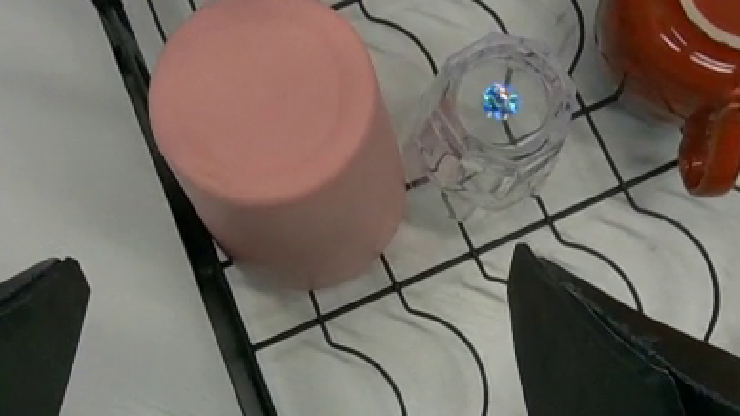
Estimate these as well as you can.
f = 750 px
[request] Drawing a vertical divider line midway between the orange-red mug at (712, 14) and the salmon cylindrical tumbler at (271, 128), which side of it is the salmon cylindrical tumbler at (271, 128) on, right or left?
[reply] Left.
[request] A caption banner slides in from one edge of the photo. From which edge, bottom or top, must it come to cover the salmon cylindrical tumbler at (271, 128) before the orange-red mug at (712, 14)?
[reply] Bottom.
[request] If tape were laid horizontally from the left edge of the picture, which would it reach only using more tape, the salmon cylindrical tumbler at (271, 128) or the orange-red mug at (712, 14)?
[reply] The orange-red mug.
